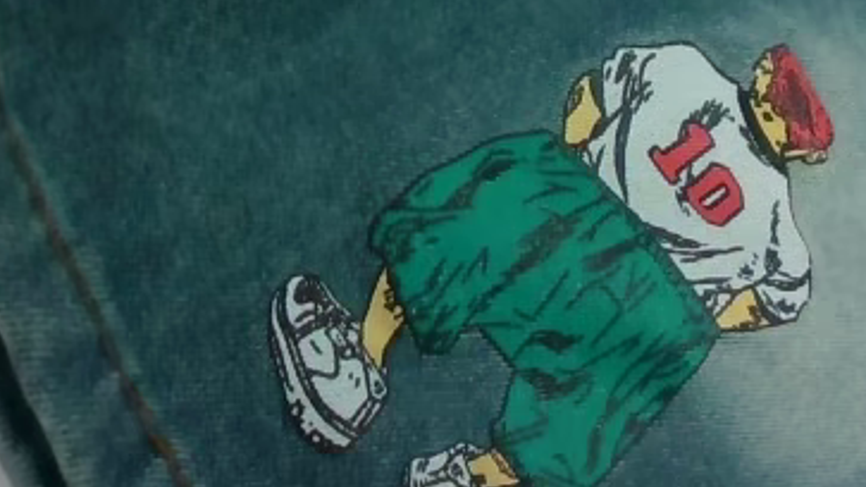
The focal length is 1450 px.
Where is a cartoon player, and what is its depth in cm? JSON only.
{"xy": [602, 247], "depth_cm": 25.1}
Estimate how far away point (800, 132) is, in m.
0.30
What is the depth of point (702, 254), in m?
0.27
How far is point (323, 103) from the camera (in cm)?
22.6
